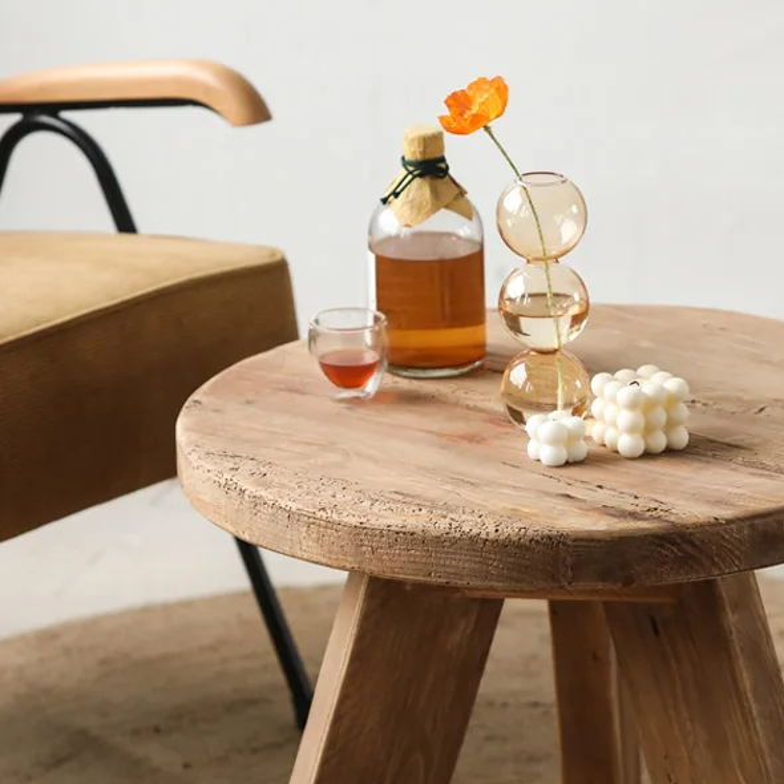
[INFO] camera depth of the small glass cup (metres): 2.22
[INFO] which nearer the bubble glass vase or point x=218, y=776: bubble glass vase
[INFO] distance between the glass bottle @ x=428, y=266 and point x=146, y=355 (metres): 0.36
[INFO] Euclidean the white bubble candle @ x=639, y=411–the bubble glass vase @ x=544, y=296 (metres): 0.19
[INFO] true distance point x=188, y=763 to the small glass cup @ x=351, y=350 (metres): 0.64
